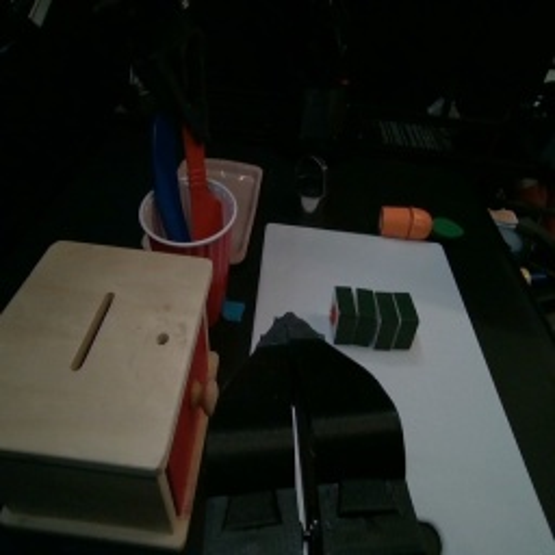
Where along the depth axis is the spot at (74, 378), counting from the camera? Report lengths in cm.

23 cm.

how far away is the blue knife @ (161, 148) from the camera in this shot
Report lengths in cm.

35 cm.

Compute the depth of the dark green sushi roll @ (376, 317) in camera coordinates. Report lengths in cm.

39 cm.

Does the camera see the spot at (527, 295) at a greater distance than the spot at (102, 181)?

No.

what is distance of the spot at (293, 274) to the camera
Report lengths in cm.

49 cm.

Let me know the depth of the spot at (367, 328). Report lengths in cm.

40 cm.

